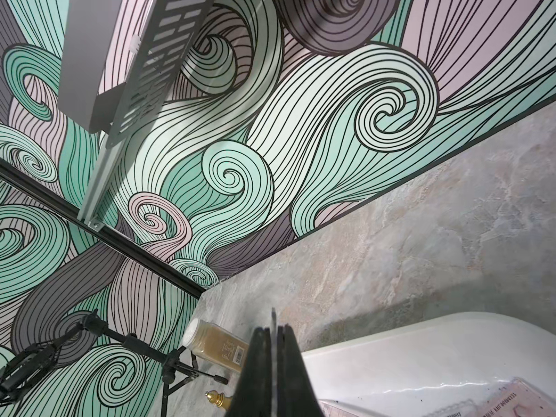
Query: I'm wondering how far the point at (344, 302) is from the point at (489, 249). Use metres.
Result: about 0.154 metres
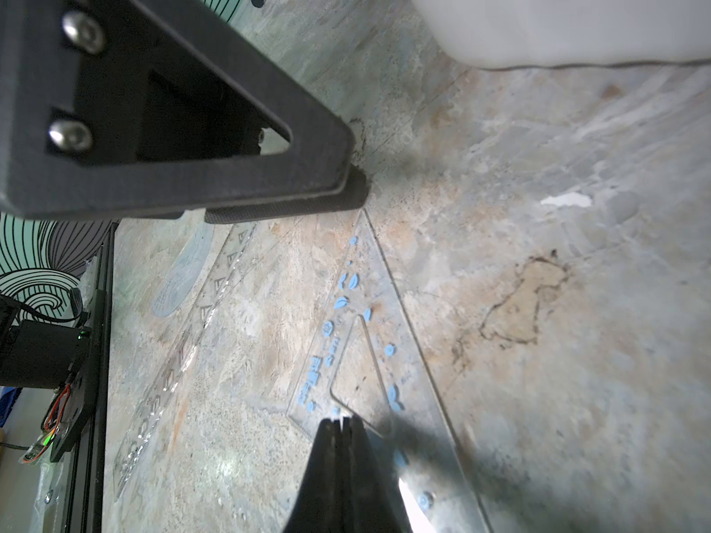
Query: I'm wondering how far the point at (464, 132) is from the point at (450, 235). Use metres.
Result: about 0.038 metres
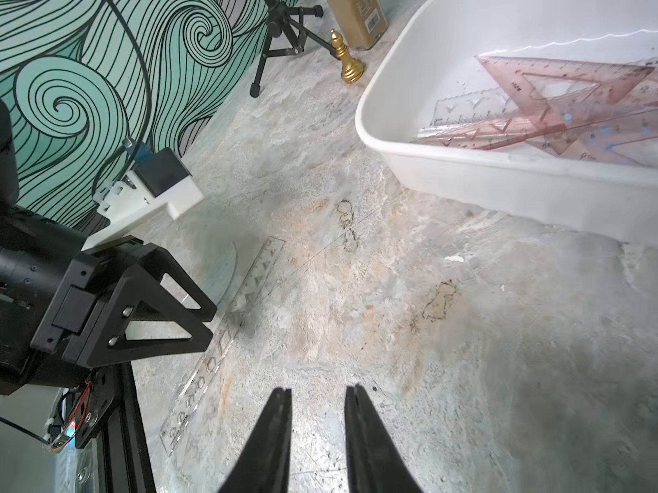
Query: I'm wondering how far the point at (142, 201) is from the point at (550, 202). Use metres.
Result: about 0.262 metres
